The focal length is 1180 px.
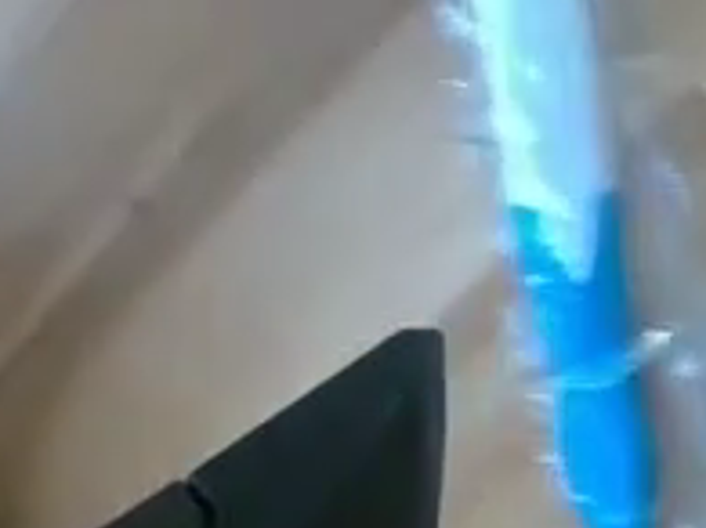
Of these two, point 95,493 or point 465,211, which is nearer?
point 465,211

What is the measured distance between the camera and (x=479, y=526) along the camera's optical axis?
0.174 m

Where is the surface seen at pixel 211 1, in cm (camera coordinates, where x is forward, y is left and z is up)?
(15.5, 1.8, 3.4)

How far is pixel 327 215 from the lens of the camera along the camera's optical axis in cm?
16.2

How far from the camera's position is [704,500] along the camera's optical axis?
16.1 centimetres

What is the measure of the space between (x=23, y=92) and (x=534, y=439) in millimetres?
85

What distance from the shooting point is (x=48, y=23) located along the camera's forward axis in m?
0.163

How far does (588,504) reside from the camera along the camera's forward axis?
0.164m

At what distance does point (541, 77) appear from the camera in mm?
140

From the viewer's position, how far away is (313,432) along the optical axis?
0.275 feet

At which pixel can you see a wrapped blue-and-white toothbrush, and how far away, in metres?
(555, 215), 0.146 metres

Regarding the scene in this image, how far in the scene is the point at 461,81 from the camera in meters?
0.148

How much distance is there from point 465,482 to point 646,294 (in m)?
0.041

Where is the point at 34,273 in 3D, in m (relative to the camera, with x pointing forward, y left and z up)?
(0.180, 0.045, -0.001)

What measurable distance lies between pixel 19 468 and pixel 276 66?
0.263ft

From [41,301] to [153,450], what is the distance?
0.028 m
